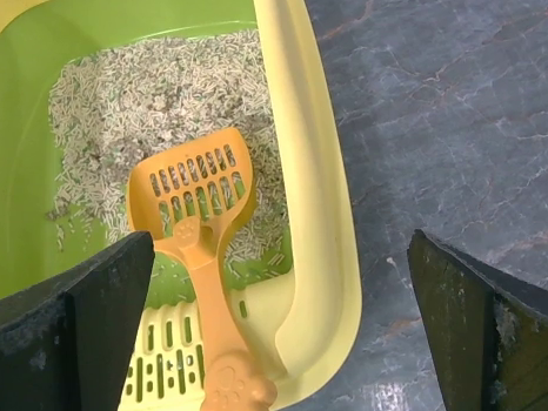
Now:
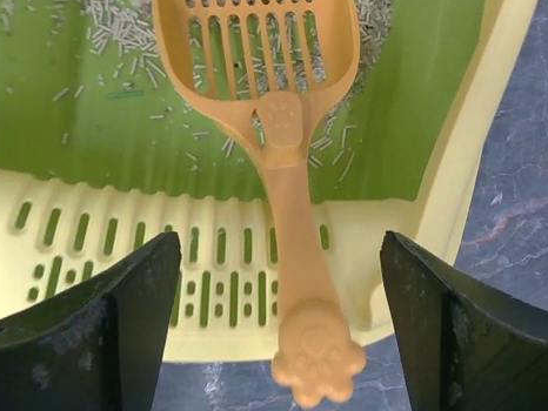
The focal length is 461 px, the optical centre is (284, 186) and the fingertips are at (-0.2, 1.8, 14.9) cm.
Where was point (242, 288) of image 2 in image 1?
[186, 361]
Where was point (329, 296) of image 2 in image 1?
[239, 346]
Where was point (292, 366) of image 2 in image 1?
[210, 403]
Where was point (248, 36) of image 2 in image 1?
[198, 201]
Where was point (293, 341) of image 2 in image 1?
[211, 383]
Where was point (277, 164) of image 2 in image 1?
[196, 264]
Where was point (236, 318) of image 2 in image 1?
[185, 386]
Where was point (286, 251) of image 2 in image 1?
[205, 321]
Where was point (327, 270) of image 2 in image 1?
[241, 330]
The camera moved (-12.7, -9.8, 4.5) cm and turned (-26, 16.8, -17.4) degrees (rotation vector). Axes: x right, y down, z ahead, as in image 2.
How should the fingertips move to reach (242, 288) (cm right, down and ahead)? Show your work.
In image 1: (186, 361)
Lens distortion: small
Corrected for the turn = (186, 361) rotated by (26, -16.8, 17.4) degrees = (19, 92)
Parallax in x = 19 - 242 = -223 px
Pixels from centre = 19 - 284 = -265 px
Depth = (focal length * move right - pixels from centre * move ahead) / parallax = (461 * (-12.7) - (-265) * 4.5) / (-223) = (-5854.7 - (-1192.5)) / (-223) = -4662.2 / (-223) = 20.9 cm
Right of the camera = (x - centre x) * depth / focal length = (242 - 284) * 20.9 / 461 = -1.9 cm
Down from the camera = (y - centre y) * depth / focal length = (288 - 186) * 20.9 / 461 = 4.6 cm
Offset = (right, down, depth) - fingertips = (-1.9, 4.6, 20.9) - (-0.2, 1.8, 14.9) = (-1.7, 2.8, 6.0) cm
If I closed now, would that point be between the fingertips? no
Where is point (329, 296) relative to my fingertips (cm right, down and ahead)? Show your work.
In image 1: (239, 346)
Lens distortion: small
Corrected for the turn = (239, 346) rotated by (26, -16.8, 17.4) degrees = (83, 93)
Parallax in x = 83 - 329 = -246 px
Pixels from centre = 83 - 284 = -201 px
Depth = (focal length * move right - pixels from centre * move ahead) / parallax = (461 * (-12.7) - (-201) * 4.5) / (-246) = (-5854.7 - (-904.5)) / (-246) = -4950.2 / (-246) = 20.1 cm
Right of the camera = (x - centre x) * depth / focal length = (329 - 284) * 20.1 / 461 = 2.0 cm
Down from the camera = (y - centre y) * depth / focal length = (296 - 186) * 20.1 / 461 = 4.8 cm
Offset = (right, down, depth) - fingertips = (2.0, 4.8, 20.1) - (-0.2, 1.8, 14.9) = (2.2, 3.0, 5.2) cm
If I closed now, would that point be between the fingertips? no
